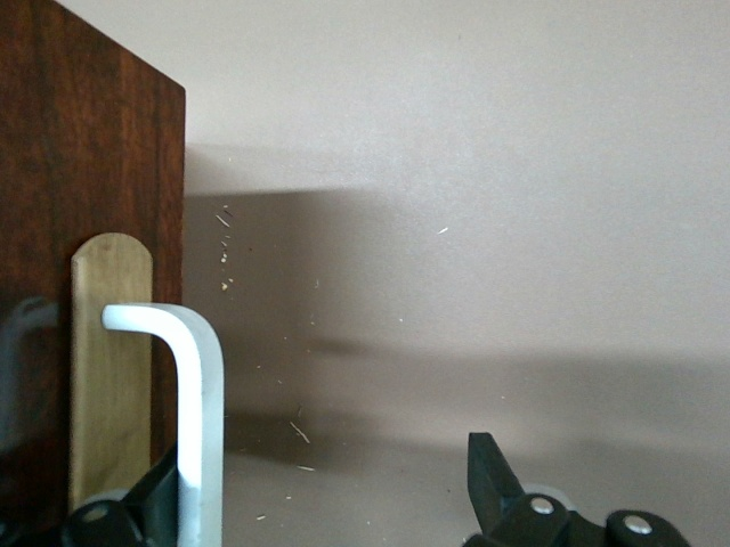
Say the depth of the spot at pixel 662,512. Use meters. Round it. 0.22
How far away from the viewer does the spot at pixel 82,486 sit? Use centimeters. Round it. 13
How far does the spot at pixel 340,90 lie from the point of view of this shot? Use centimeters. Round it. 26
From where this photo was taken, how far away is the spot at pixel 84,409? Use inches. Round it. 5
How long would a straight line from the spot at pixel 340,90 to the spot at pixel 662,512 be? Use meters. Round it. 0.29
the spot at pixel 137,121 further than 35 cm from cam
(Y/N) N
